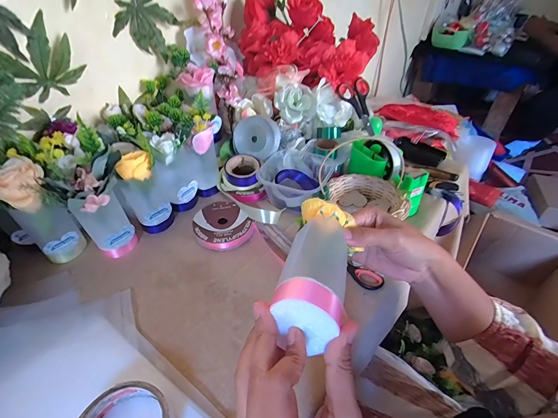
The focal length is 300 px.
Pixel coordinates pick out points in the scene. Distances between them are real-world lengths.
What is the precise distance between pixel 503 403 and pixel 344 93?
0.519m

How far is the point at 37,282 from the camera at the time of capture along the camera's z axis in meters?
0.405

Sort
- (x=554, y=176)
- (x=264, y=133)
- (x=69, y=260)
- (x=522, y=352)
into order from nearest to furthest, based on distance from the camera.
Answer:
(x=522, y=352)
(x=69, y=260)
(x=264, y=133)
(x=554, y=176)

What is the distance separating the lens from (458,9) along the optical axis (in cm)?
163.7

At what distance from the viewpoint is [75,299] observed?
0.389 meters

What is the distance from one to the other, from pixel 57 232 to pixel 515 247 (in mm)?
1151

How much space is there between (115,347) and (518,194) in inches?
63.53

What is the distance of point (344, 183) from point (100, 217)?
0.380m

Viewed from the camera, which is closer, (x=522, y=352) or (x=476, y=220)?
(x=522, y=352)

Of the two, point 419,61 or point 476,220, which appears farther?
point 419,61

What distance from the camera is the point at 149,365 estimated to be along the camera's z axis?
0.322m

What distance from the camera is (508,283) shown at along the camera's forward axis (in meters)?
0.984

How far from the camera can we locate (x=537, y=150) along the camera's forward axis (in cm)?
169.8

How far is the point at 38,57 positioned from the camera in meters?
0.407

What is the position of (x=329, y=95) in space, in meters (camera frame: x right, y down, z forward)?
(0.097, -0.216, 0.561)

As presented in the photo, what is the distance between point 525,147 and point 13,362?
2193 millimetres

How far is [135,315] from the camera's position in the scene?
37.1 centimetres

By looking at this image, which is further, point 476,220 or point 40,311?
point 476,220

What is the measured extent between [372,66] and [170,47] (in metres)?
1.044

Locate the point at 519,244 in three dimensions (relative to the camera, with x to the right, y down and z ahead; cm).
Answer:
(72.7, 10.7, 89.4)

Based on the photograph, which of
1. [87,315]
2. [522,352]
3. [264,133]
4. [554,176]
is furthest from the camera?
[554,176]

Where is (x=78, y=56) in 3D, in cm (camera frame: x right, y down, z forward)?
(-29.9, -22.7, 44.1)

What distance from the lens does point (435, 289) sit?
327 millimetres
